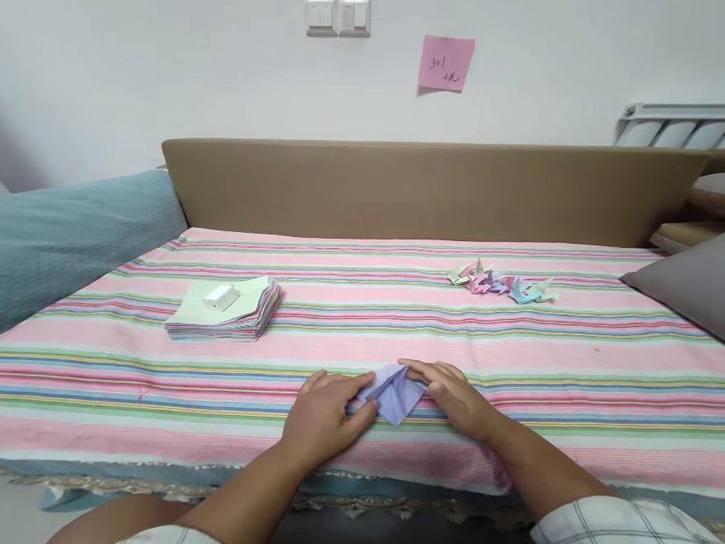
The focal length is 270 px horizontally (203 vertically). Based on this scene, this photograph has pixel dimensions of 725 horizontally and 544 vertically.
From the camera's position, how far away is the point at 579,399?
13.74 inches

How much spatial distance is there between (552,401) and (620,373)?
0.135 meters

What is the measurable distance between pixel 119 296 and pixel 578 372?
83.7cm

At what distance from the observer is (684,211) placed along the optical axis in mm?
747

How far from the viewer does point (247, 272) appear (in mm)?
646

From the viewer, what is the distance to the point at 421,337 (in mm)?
448

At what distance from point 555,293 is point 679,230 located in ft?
1.755

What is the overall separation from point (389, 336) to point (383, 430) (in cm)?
16.8

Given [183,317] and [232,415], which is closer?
[232,415]

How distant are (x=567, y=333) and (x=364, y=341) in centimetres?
34.5

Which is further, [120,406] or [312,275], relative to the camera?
[312,275]

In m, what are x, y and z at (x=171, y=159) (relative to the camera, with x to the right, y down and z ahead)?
(-0.578, -0.451, 0.815)

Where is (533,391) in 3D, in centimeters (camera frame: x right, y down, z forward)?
(23.6, 21.8, 36.6)

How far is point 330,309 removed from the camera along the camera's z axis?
526 millimetres

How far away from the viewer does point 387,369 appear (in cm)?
38.8

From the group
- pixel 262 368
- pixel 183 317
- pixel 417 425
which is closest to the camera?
pixel 417 425

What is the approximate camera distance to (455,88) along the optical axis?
28.72 inches

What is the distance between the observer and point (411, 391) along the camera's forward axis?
34.5cm

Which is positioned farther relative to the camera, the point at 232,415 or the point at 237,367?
the point at 237,367

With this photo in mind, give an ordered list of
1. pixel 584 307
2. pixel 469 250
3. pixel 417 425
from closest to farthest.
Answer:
1. pixel 417 425
2. pixel 584 307
3. pixel 469 250

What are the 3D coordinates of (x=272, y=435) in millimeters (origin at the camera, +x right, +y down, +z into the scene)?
(-106, 255, 329)

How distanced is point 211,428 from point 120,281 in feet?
1.683

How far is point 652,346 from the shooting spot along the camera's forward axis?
1.363ft
